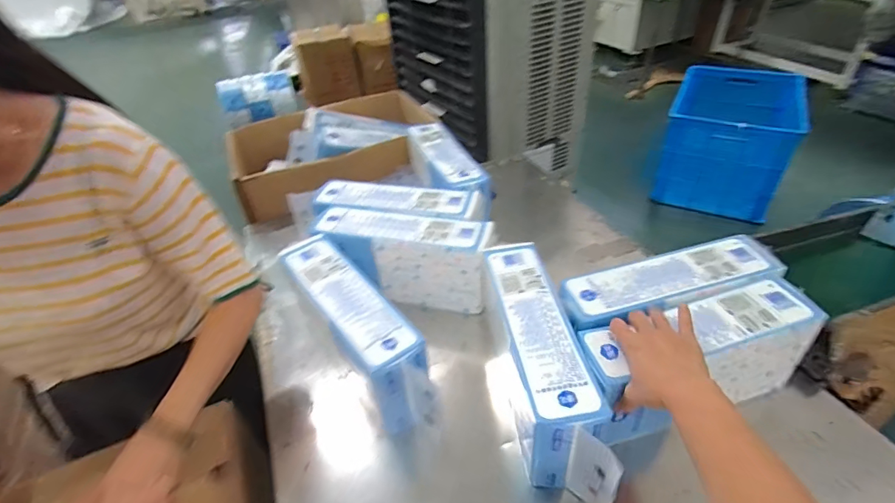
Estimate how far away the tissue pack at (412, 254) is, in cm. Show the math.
Edges: (310, 226), (487, 244)
Real span ≈ 33.9 cm
Span in the image = √((487 − 310)² + (244 − 226)²) = 178 px
Focal length ≈ 450 px
Depth = focal length × real span / span in the image = 450 × 33.9 / 178 = 85.7 cm
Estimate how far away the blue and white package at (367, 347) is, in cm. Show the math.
Edges: (313, 236), (429, 422)
Real span ≈ 35.4 cm
Span in the image = √((429 − 313)² + (422 − 236)²) = 219 px
Depth = focal length × real span / span in the image = 450 × 35.4 / 219 = 72.7 cm
